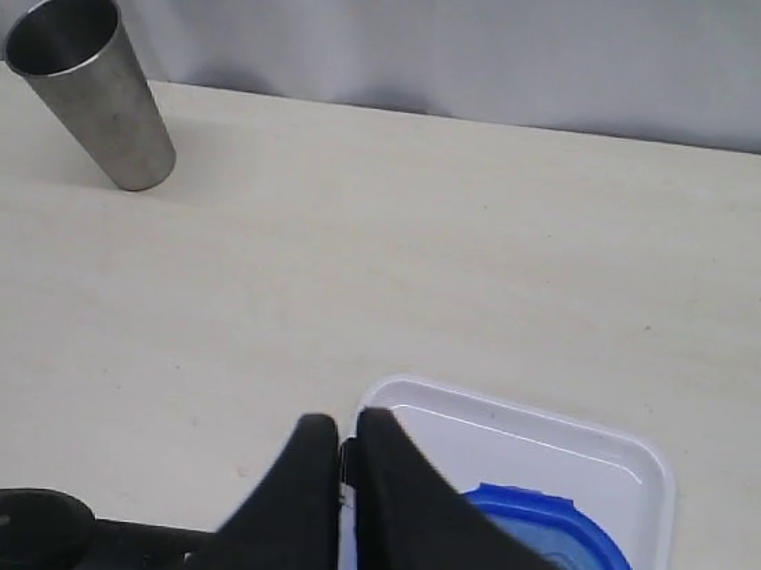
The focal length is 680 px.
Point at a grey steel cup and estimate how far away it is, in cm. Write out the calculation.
Location: (69, 48)
Opposite edges: (63, 124), (136, 58)
Apparent span = √((136 - 63)² + (124 - 58)²) = 98 px
Actual span ≈ 7.6 cm
Depth = focal length · actual span / apparent span = 680 · 7.6 / 98 = 52.7 cm
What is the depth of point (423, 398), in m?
0.460
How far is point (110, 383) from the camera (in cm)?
51.2
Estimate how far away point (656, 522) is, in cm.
39.7
